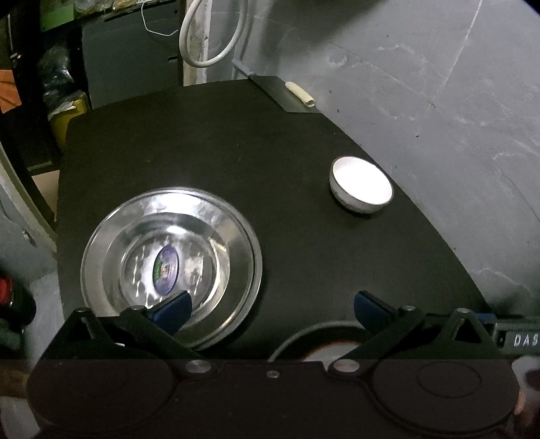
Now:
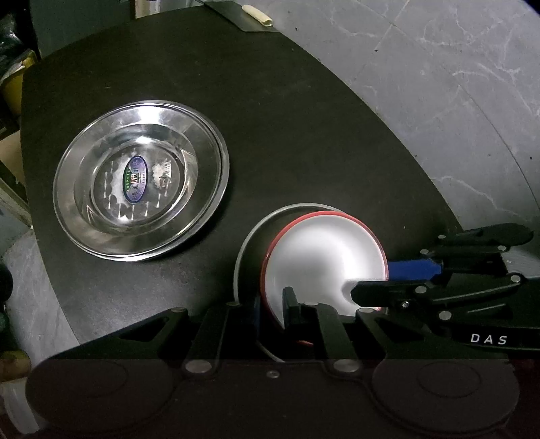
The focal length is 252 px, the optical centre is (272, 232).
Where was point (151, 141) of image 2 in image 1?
[184, 232]
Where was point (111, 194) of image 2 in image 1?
[140, 282]
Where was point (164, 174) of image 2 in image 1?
[196, 270]
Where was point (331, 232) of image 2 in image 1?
hidden
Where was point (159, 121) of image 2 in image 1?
[194, 212]
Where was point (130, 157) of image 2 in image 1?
[162, 245]
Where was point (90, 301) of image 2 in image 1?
hidden
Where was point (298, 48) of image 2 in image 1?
[339, 129]
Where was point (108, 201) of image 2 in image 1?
[136, 288]
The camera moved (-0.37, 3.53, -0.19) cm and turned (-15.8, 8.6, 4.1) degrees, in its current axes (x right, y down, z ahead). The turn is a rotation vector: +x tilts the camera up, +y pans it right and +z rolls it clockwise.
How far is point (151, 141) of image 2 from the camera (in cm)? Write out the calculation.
Match in image 1: (184, 232)
Lens distortion: too large to triangulate
Estimated depth ≈ 22.3 cm
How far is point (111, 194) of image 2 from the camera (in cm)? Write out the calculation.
Match in image 1: (140, 282)
Lens distortion: too large to triangulate
Estimated depth ≈ 19.9 cm
